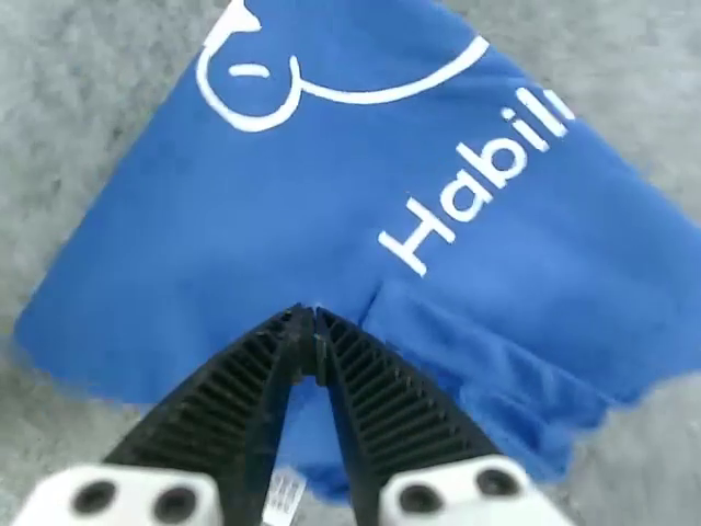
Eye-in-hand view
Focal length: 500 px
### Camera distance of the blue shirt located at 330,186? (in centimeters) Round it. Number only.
17

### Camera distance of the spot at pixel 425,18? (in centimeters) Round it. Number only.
16

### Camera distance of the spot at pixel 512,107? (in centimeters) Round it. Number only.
17

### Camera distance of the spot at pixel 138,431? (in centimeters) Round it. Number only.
9

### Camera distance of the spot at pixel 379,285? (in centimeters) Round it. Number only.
17

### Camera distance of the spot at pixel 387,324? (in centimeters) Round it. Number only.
17

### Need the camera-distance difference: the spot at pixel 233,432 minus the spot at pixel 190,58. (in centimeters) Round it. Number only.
-7

